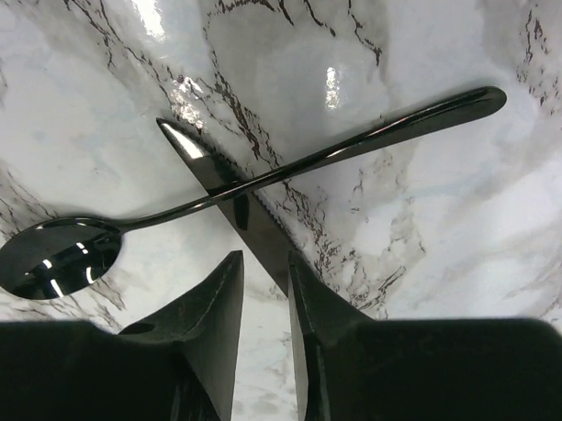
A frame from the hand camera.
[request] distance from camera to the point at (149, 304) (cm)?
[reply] approximately 19.9 cm
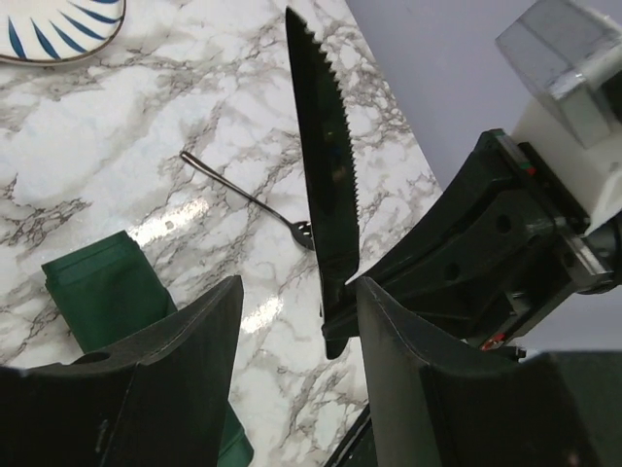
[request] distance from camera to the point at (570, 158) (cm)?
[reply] approximately 14.4 cm
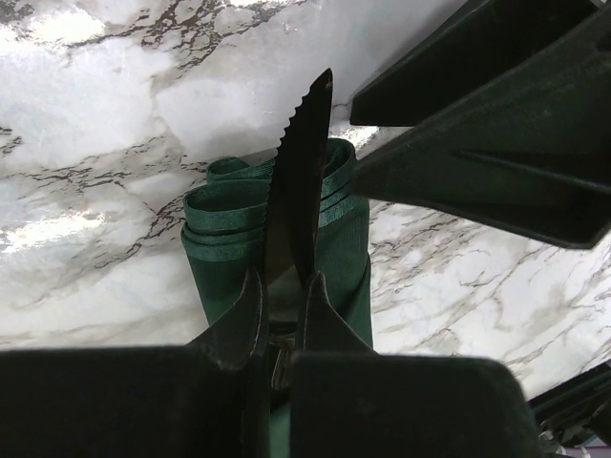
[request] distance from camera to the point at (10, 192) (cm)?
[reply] approximately 13.5 cm
